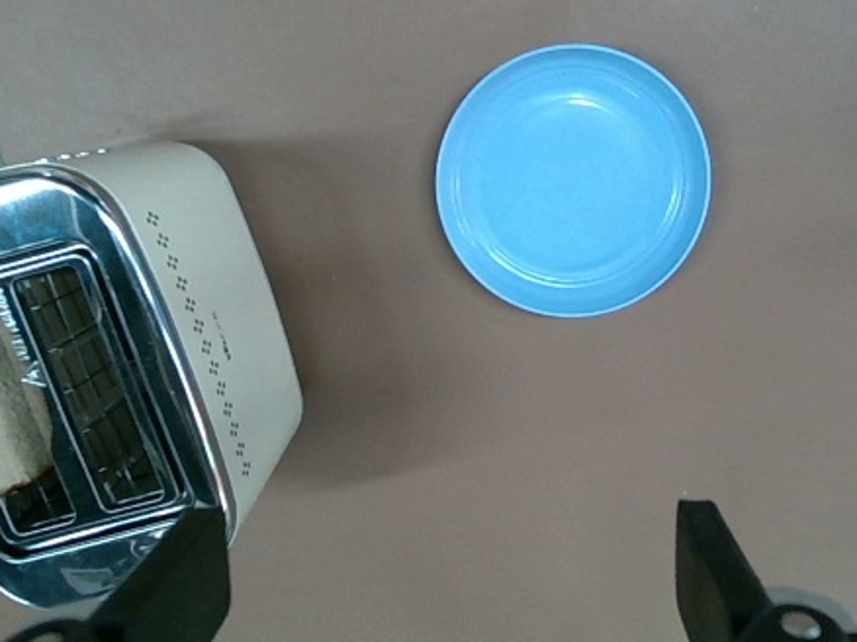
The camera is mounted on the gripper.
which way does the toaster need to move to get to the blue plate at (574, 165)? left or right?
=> Right.
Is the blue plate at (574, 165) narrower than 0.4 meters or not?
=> Yep.
